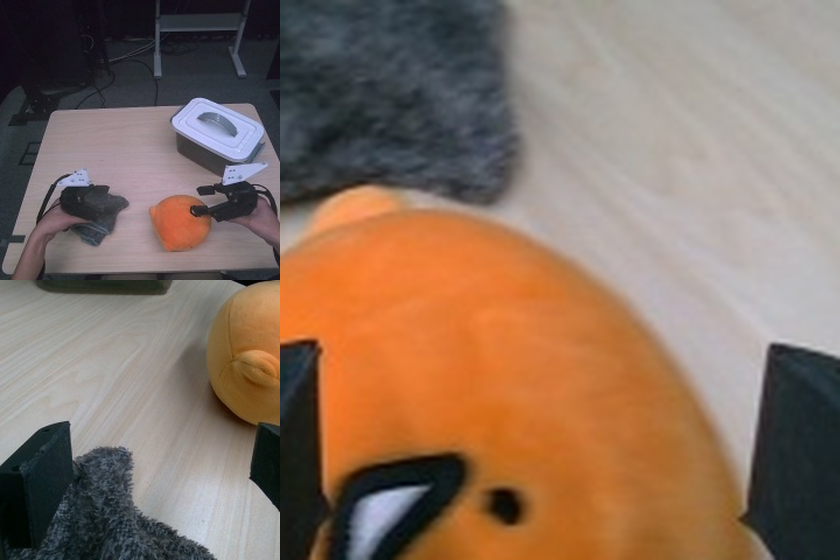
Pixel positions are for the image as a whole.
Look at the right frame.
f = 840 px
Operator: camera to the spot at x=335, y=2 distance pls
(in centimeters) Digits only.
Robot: 40.9
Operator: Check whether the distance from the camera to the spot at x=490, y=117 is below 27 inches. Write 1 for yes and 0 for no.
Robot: 1
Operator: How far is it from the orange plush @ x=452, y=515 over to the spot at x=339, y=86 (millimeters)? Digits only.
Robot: 231
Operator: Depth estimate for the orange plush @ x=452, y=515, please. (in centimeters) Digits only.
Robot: 11.4
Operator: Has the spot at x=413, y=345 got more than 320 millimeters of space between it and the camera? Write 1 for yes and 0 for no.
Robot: 0
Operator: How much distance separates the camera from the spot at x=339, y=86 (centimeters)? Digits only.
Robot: 30.9
